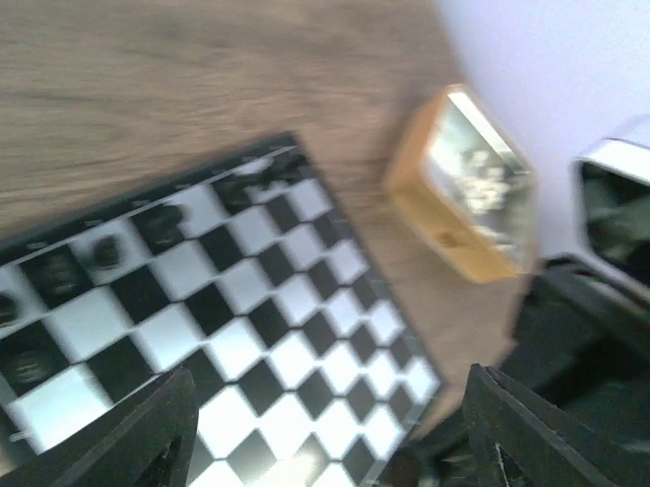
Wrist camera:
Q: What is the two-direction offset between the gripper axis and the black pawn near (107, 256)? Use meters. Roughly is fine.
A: 0.13m left, 0.03m down
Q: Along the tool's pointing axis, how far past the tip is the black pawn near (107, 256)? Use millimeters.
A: 138mm
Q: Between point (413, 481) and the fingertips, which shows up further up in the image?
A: the fingertips
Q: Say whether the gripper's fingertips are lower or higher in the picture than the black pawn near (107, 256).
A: lower
